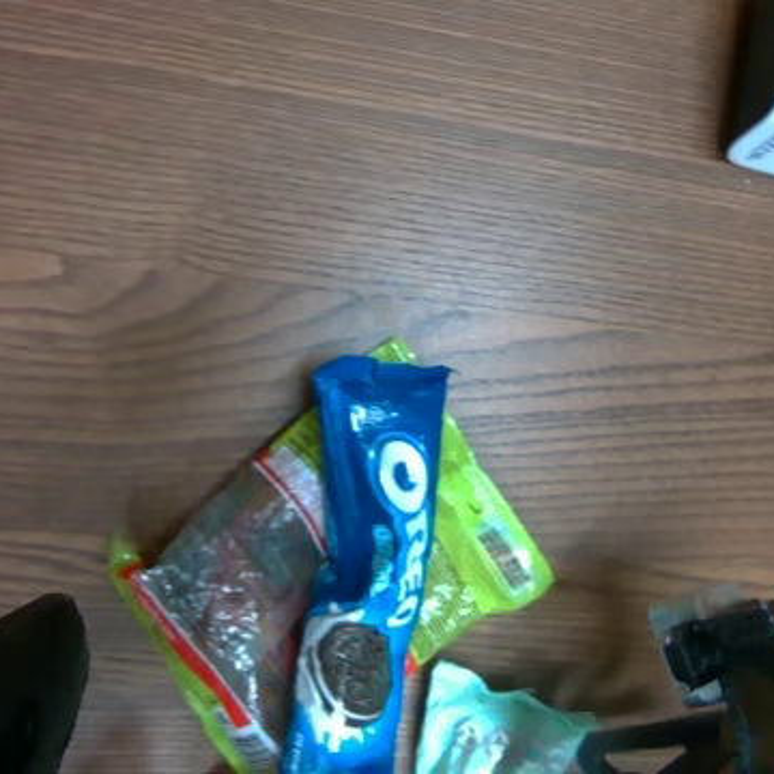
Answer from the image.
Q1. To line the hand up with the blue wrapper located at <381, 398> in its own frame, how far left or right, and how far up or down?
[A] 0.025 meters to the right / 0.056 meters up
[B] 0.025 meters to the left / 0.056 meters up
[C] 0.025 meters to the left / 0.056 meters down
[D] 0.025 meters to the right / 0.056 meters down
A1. [C]

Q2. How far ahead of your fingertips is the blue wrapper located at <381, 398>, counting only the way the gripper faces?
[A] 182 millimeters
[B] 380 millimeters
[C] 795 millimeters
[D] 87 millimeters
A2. [A]

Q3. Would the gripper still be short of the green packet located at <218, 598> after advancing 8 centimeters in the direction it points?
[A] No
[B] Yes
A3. [B]

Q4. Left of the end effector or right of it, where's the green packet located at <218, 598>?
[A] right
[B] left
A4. [B]

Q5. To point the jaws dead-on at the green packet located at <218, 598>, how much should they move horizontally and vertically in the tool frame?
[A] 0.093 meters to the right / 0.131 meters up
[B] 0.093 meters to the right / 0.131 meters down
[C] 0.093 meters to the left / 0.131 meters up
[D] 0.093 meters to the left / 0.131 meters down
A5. [D]

